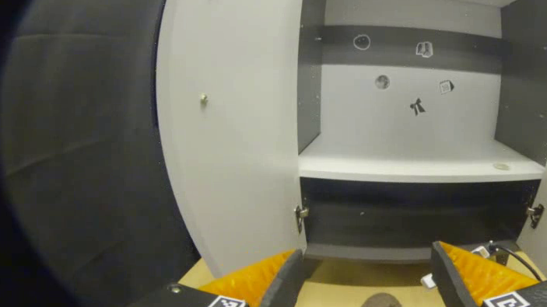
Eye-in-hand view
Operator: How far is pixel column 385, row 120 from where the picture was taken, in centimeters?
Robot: 58.9
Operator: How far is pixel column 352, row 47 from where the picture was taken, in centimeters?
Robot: 54.4
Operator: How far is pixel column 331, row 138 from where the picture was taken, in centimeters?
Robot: 62.8
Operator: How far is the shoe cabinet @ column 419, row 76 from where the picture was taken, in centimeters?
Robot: 51.0
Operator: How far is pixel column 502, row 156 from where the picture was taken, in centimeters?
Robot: 36.3
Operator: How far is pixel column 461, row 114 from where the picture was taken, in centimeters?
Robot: 50.4
